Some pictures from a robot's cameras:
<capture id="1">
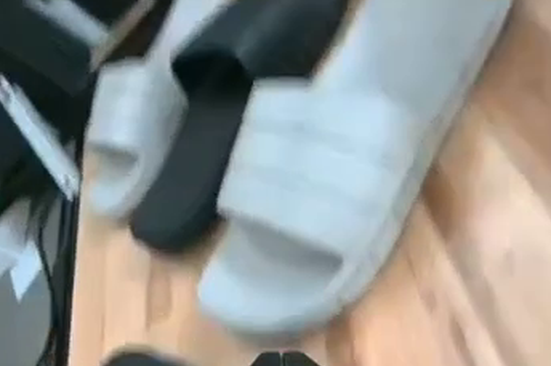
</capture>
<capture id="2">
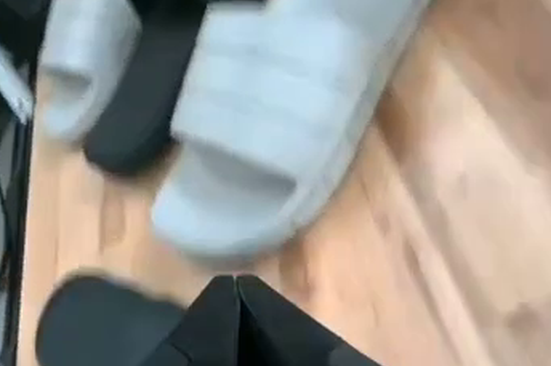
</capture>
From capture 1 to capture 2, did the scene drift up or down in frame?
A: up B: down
A
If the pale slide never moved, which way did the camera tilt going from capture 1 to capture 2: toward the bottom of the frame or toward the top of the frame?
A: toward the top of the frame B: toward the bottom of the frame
B
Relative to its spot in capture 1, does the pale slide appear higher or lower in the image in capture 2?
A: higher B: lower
A
